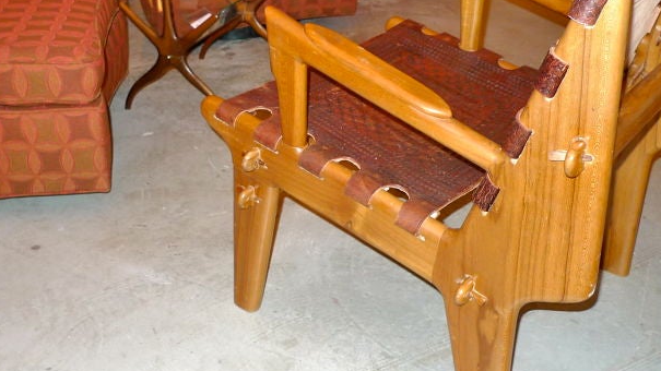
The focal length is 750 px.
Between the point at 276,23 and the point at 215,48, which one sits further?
the point at 215,48

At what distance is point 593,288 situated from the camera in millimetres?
1136

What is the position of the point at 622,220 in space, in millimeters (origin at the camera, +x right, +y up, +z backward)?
(695, -84, -1813)

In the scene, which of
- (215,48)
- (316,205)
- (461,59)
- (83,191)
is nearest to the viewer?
(316,205)

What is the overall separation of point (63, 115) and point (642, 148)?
1420 mm

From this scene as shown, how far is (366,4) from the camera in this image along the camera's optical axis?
11.7 feet

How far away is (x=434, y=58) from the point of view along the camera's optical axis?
168 centimetres

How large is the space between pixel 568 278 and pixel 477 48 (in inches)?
29.0

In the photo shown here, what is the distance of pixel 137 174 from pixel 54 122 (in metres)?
0.36

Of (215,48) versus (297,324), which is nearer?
(297,324)

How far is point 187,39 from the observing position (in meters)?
2.61

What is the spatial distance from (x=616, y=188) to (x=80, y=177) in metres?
1.38

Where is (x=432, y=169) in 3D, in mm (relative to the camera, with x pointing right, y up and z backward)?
(185, 29, -1372)

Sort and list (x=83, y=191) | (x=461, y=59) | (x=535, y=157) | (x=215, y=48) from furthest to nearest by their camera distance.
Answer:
1. (x=215, y=48)
2. (x=83, y=191)
3. (x=461, y=59)
4. (x=535, y=157)

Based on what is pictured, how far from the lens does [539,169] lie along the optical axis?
41.3 inches

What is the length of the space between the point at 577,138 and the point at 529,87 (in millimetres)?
621

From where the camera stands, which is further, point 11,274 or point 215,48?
point 215,48

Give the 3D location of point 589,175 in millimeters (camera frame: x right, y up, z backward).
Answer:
(349, 14, -1024)

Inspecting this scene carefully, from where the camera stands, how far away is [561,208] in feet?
3.51

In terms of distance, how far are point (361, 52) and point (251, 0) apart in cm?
175

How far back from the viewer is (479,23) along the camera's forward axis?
1683mm

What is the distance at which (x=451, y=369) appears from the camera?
5.32ft

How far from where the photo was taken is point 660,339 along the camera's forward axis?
5.60 feet
